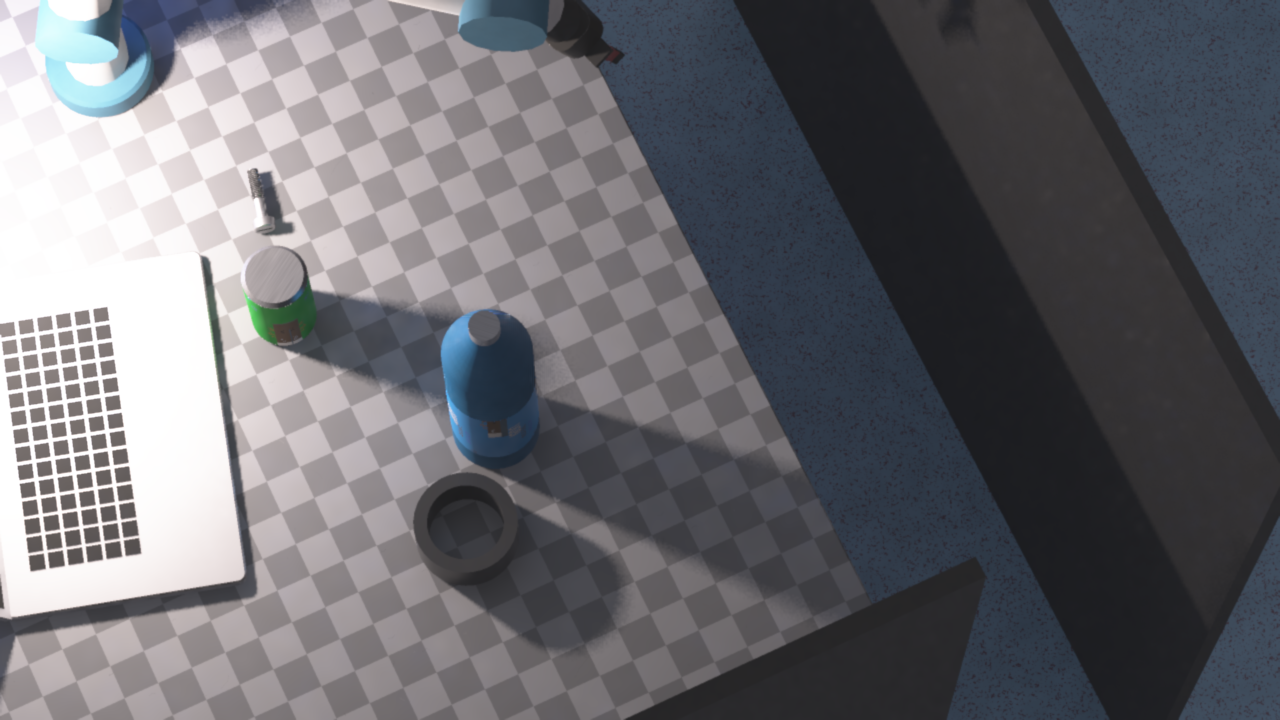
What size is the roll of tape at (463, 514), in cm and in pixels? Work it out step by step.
Actual span ≈ 11.2 cm
Edges: (455, 473), (477, 584)
Span in the image = √((477 - 455)² + (584 - 473)²) = 113 px
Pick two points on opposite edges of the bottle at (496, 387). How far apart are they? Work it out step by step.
Actual span ≈ 8.5 cm
Edges: (447, 393), (535, 384)
Span in the image = √((535 - 447)² + (393 - 384)²) = 88 px
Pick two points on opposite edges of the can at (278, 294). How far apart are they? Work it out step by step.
Actual span ≈ 6.4 cm
Edges: (247, 303), (310, 287)
Span in the image = √((310 - 247)² + (303 - 287)²) = 65 px
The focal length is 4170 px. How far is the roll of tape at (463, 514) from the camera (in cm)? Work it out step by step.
Distance = focal length · actual span / span in the image = 4170 · 11.2 / 113 = 413.3 cm
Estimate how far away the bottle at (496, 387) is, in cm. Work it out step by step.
Distance = focal length · actual span / span in the image = 4170 · 8.5 / 88 = 402.8 cm
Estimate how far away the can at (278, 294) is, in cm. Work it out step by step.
Distance = focal length · actual span / span in the image = 4170 · 6.4 / 65 = 410.6 cm
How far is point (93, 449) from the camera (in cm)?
416.2
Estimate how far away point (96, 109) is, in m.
4.265
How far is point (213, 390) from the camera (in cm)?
418.3
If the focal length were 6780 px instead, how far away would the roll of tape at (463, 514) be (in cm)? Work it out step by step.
Distance = focal length · actual span / span in the image = 6780 · 11.2 / 113 = 672.0 cm
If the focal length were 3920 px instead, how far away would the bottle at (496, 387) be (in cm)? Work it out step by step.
Distance = focal length · actual span / span in the image = 3920 · 8.5 / 88 = 378.6 cm
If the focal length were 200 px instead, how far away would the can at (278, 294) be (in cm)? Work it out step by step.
Distance = focal length · actual span / span in the image = 200 · 6.4 / 65 = 19.7 cm
